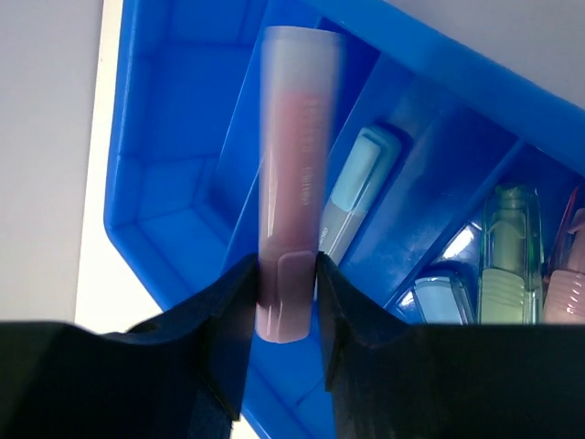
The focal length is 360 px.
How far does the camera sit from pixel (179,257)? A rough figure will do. around 0.24 meters
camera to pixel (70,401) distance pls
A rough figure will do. around 0.04 meters
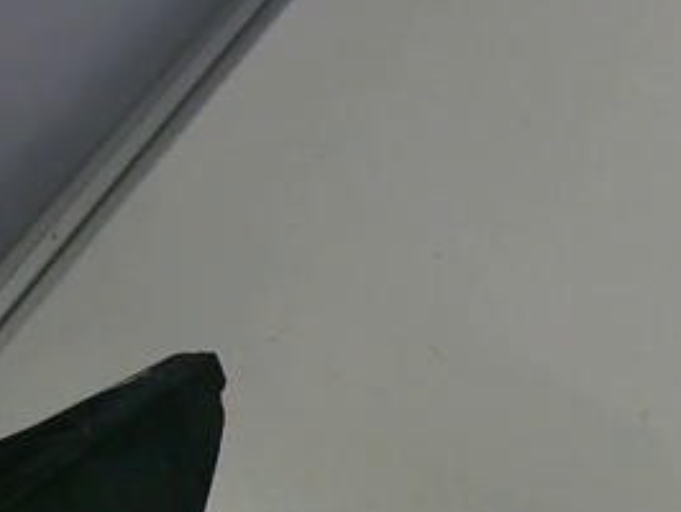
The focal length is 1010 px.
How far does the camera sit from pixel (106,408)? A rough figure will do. around 0.13 meters
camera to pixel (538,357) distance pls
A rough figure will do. around 0.53 meters
